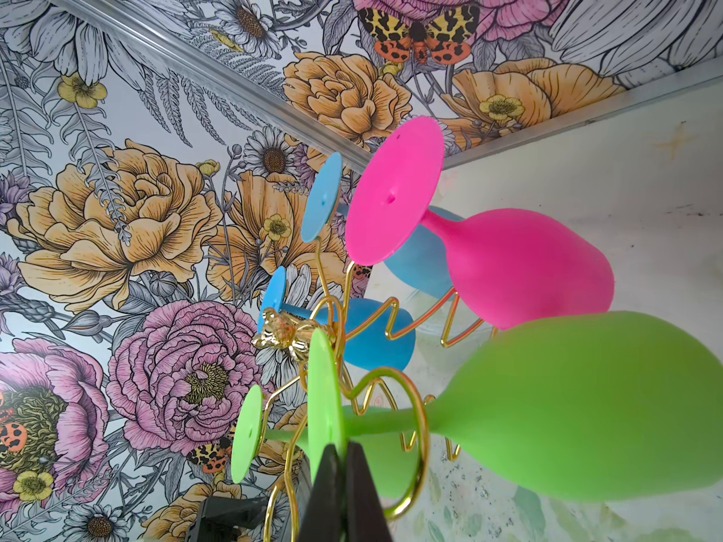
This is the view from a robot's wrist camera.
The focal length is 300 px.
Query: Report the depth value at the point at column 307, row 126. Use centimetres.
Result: 71.4cm, roughly.
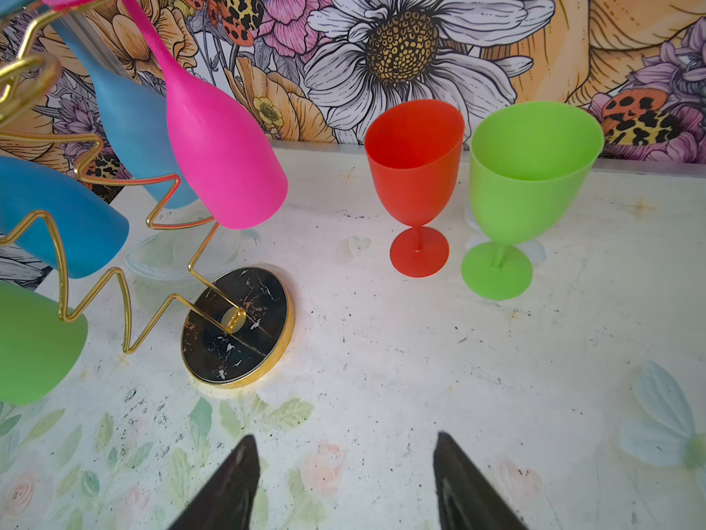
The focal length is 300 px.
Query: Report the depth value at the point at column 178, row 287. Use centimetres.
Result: 46.5cm, roughly.
